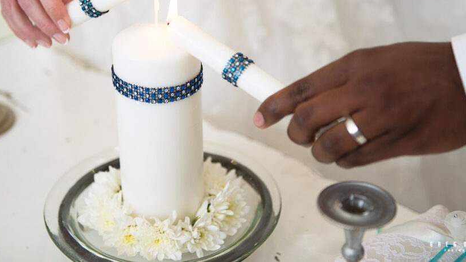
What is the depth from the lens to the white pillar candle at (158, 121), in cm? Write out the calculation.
Opposite edges: (157, 23), (159, 218)
True span across the view ≈ 18.7 cm
Apparent span = sqrt((159 - 157)^2 + (218 - 23)^2) = 195 px
Focal length ≈ 530 px
Distance = focal length * true span / apparent span = 530 * 18.7 / 195 = 50.8 cm
